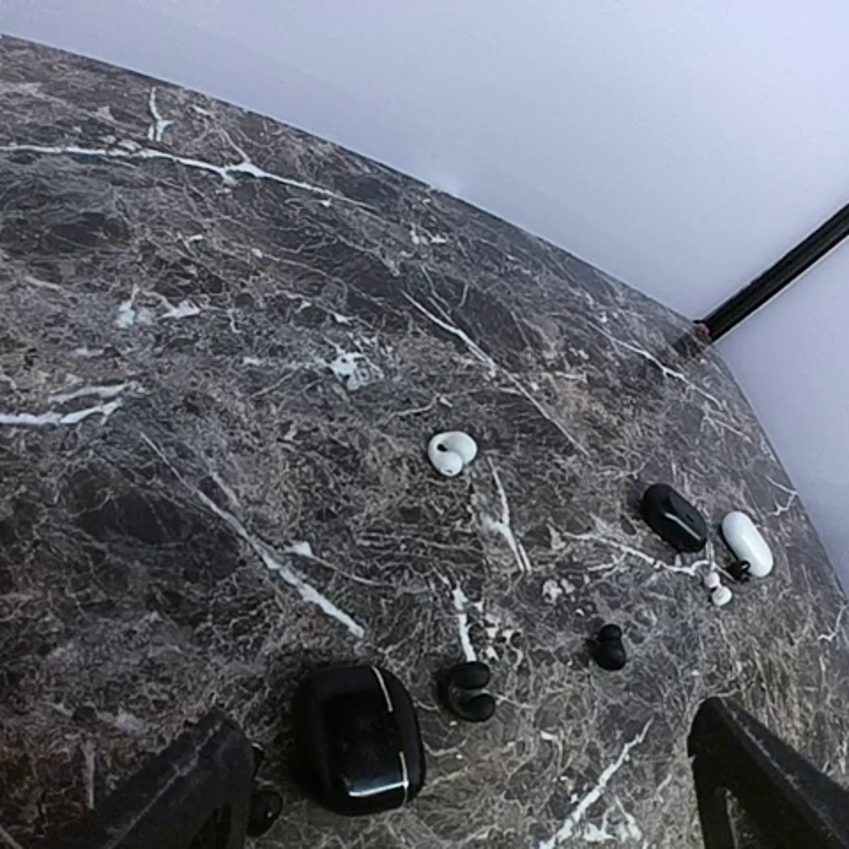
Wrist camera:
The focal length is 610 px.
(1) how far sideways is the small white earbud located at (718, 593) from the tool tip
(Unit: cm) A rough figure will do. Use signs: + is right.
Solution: 19
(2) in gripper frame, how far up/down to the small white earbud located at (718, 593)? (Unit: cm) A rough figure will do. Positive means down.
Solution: 20
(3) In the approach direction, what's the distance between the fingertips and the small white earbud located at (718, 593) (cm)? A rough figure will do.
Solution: 27
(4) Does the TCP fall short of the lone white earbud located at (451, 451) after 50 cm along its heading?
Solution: No.
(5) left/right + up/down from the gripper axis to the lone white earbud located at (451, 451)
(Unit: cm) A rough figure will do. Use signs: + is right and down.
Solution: [-1, 5]
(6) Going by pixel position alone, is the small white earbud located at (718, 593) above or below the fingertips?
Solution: Above.
